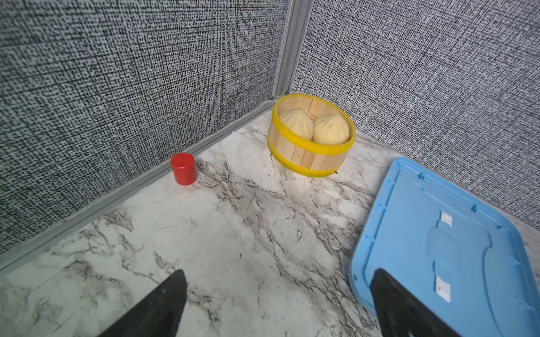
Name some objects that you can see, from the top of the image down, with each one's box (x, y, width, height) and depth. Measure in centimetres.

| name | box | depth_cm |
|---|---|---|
| yellow bamboo steamer basket | [267, 94, 89, 83] | 32.0 |
| white steamed bun | [279, 108, 35, 32] | 32.5 |
| white steamed bun | [313, 113, 37, 32] | 34.1 |
| red cylinder | [171, 153, 26, 33] | 25.7 |
| blue plastic lid | [349, 158, 191, 179] | 29.5 |

